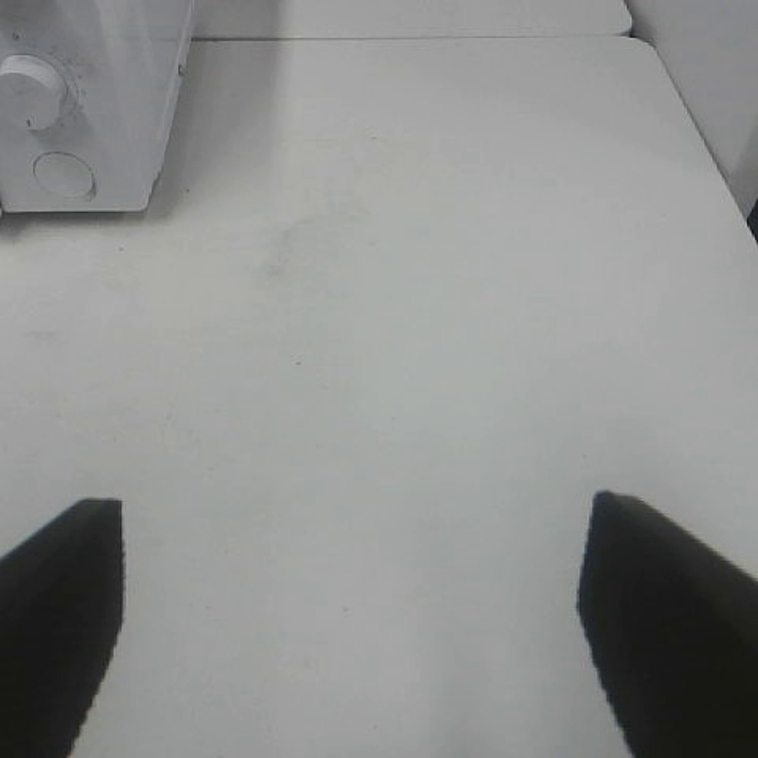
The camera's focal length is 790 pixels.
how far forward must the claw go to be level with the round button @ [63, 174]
roughly 15.8 inches
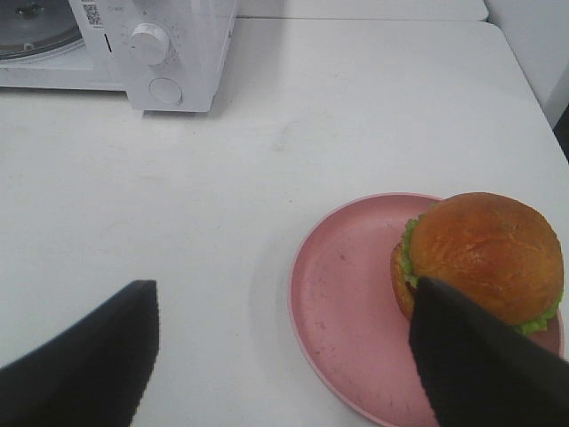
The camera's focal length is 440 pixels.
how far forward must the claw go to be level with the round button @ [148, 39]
roughly 14.3 inches
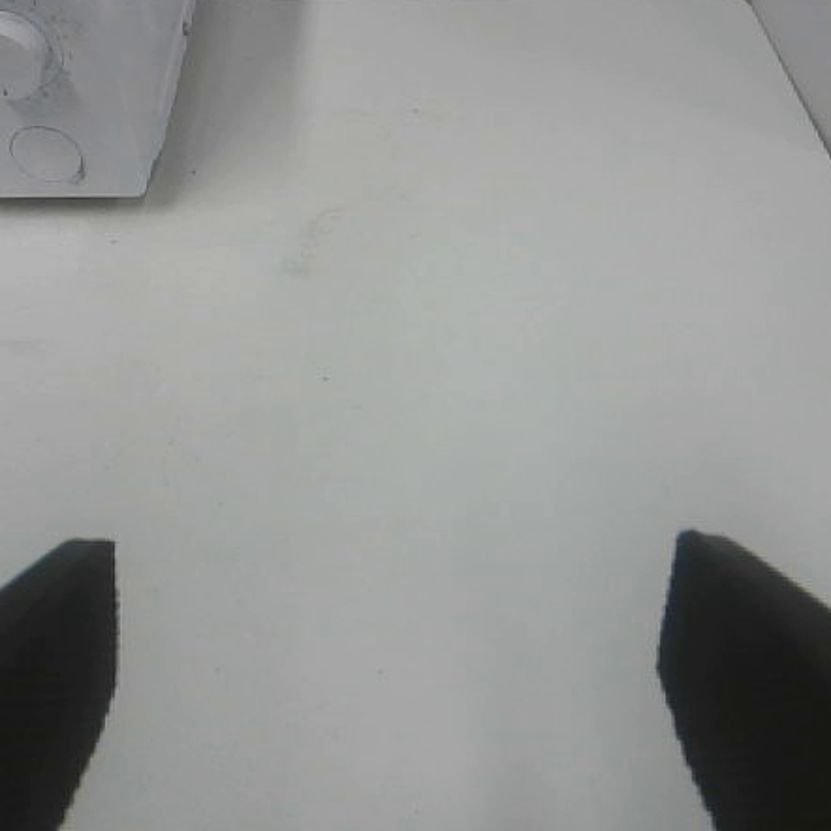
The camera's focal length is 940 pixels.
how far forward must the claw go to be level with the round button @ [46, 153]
roughly 15.8 inches
